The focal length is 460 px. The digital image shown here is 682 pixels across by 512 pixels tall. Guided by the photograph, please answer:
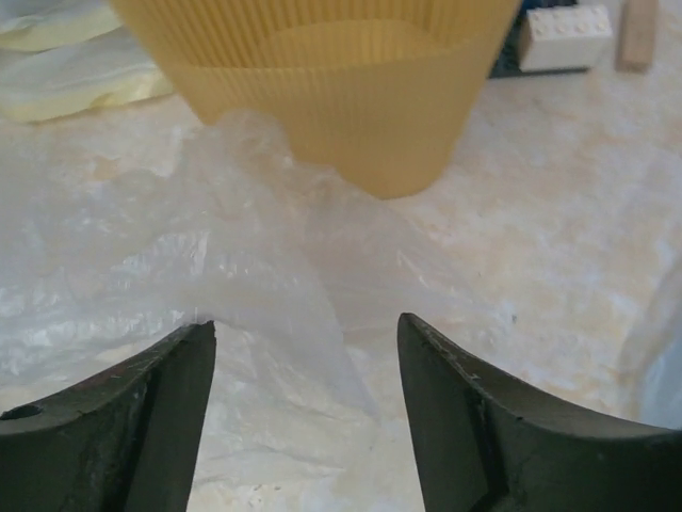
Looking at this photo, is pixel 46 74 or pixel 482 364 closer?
pixel 482 364

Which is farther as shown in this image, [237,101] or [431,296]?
[431,296]

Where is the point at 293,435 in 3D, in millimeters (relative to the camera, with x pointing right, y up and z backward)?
(-38, -142, -363)

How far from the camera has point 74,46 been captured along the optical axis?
0.455 metres

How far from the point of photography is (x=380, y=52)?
464 millimetres

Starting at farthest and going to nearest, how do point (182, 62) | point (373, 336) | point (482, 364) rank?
point (373, 336), point (182, 62), point (482, 364)

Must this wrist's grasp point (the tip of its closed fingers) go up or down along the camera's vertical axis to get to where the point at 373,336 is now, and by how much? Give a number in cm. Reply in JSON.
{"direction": "down", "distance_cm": 4.5}

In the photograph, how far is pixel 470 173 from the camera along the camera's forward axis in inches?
16.54

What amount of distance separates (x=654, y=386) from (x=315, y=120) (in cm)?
30.2

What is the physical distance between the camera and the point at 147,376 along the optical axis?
9.1 cm

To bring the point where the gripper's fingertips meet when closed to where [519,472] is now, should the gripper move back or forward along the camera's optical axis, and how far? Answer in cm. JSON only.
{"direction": "back", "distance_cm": 8.5}

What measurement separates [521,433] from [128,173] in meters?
0.456

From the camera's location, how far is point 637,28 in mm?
439

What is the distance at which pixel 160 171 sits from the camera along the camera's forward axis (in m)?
0.442

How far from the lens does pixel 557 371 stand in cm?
36.5

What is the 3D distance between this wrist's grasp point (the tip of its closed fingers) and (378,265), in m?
0.256

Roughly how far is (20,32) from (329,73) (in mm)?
432

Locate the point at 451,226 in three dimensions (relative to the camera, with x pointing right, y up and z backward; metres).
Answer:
(0.095, 0.025, -0.406)

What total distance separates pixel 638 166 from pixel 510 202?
0.378ft

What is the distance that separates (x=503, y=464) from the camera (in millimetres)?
69

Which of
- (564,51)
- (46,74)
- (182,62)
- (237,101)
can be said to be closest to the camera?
(182,62)

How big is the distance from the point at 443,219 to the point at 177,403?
0.338 metres

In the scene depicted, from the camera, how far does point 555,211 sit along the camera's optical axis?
1.325ft

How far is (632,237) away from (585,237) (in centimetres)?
3.7

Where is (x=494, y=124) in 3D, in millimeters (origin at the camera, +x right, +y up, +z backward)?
(142, 122, -433)

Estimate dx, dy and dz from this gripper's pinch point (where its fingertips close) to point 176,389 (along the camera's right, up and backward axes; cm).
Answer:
(-2.6, -0.9, 4.7)

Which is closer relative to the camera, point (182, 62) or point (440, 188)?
point (182, 62)
